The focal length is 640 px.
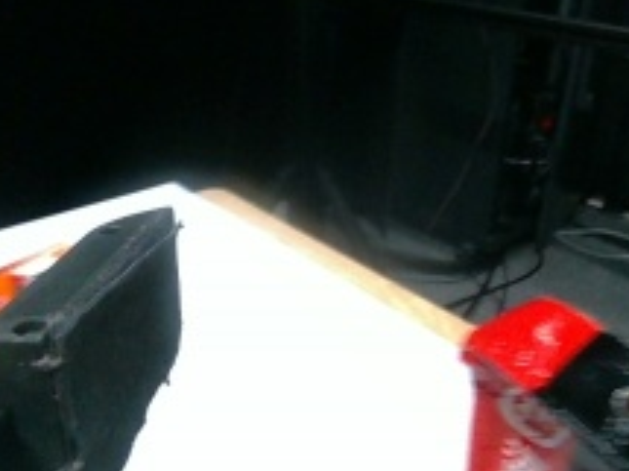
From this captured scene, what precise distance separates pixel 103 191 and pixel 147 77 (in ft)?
0.932

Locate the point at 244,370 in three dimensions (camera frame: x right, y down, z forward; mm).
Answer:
(-53, 104, 500)

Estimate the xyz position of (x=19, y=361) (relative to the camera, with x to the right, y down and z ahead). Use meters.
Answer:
(-0.031, 0.013, 0.068)

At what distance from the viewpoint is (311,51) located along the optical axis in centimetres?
165.5

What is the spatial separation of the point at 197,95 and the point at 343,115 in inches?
15.22

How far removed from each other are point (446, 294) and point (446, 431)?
1.326 m

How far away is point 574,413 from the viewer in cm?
18.1

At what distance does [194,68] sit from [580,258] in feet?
4.198

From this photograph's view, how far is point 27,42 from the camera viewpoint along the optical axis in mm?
1270

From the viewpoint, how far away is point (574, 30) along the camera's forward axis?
107.2cm

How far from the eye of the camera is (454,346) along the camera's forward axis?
52.9 cm

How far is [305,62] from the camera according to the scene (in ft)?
5.456

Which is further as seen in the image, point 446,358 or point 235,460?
point 446,358

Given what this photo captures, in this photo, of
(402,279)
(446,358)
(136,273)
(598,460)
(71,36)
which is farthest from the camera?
(402,279)

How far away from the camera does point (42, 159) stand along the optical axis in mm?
1381

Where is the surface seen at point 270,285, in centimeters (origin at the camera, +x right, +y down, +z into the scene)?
(-4.0, 4.7, 60.9)

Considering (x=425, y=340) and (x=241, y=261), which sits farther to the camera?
(x=241, y=261)

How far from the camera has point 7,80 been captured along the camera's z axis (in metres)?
1.273

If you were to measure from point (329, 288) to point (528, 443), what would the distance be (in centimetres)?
39.1

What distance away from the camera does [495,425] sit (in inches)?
9.27

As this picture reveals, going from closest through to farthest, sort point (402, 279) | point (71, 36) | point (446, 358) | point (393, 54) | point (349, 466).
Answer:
point (349, 466) < point (446, 358) < point (71, 36) < point (393, 54) < point (402, 279)

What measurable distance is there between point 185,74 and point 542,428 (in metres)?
1.461

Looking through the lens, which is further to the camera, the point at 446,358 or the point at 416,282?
the point at 416,282
